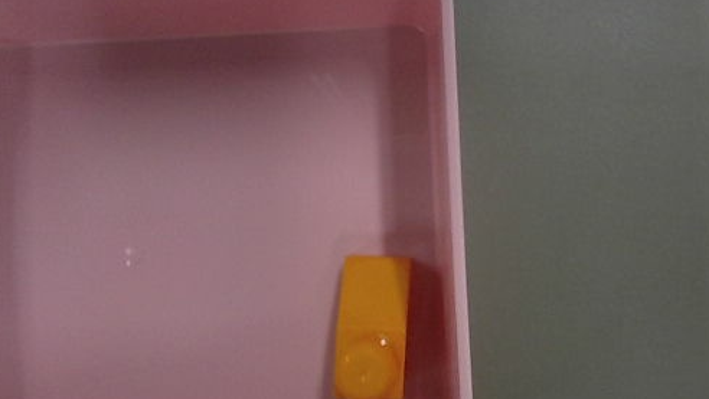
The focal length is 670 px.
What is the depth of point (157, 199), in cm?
33.1
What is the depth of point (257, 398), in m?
0.33
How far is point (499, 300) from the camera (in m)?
0.33
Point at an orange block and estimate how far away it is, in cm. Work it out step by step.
Pixel: (375, 283)
Opposite edges: (336, 328), (405, 332)
Apparent span = √((405 - 336)² + (332 - 328)²) = 69 px
True span ≈ 3.0 cm
Depth = focal length × true span / apparent span = 670 × 3.0 / 69 = 29.1 cm
